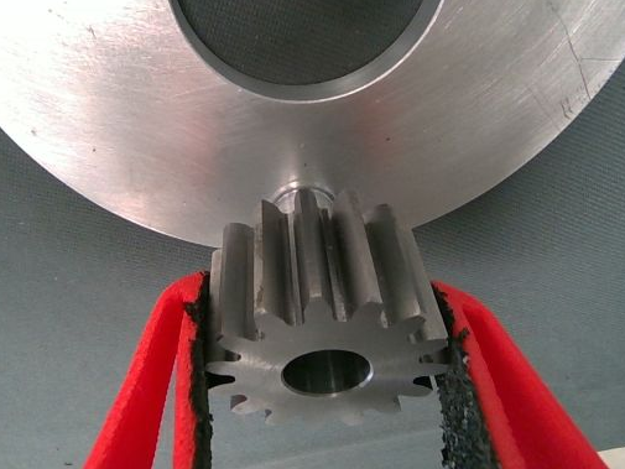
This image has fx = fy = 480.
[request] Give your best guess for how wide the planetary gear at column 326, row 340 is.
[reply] Somewhere near 3.7 centimeters.
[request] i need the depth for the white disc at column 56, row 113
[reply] Roughly 9.4 centimeters.
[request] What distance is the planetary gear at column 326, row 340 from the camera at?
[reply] 7.5 centimeters, roughly.
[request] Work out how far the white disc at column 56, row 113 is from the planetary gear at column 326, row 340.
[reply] Somewhere around 6.7 centimeters.
